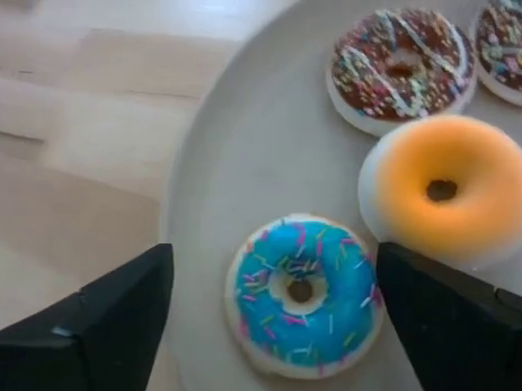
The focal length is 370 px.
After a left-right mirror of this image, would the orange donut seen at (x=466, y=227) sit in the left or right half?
left
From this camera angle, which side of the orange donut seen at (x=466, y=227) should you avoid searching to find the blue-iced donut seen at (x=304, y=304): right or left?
right
